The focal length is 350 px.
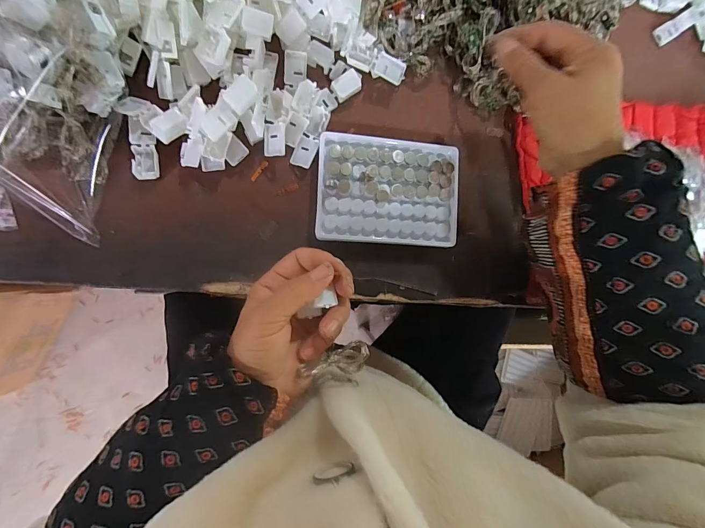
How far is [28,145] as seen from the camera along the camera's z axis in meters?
0.260

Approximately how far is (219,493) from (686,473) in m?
0.272

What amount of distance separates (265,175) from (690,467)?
36.2 centimetres

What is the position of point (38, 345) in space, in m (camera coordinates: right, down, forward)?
(-0.748, 0.194, 0.828)

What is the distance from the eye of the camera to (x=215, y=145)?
0.954 ft

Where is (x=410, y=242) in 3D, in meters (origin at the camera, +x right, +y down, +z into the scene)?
(0.054, -0.020, 0.324)

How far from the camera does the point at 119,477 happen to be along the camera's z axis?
235 mm

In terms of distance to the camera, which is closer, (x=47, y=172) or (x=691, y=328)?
(x=691, y=328)

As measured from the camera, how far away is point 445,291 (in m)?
0.336

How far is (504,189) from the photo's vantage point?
35.4cm

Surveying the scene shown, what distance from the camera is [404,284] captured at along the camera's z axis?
13.03 inches

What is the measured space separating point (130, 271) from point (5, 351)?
2.433ft

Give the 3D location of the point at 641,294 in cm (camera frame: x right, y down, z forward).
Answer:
(19.7, 2.1, 23.7)

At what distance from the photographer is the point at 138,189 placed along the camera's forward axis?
29.2cm

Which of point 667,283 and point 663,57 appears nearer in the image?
point 667,283

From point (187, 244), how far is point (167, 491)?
18.3 cm

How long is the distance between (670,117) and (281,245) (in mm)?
444

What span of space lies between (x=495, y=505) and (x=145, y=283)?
0.976 feet

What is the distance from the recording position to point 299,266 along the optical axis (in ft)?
0.878

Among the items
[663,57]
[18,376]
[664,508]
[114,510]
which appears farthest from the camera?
[18,376]

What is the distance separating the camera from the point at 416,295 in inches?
13.05

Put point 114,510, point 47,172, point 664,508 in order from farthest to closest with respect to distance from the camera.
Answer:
1. point 47,172
2. point 114,510
3. point 664,508
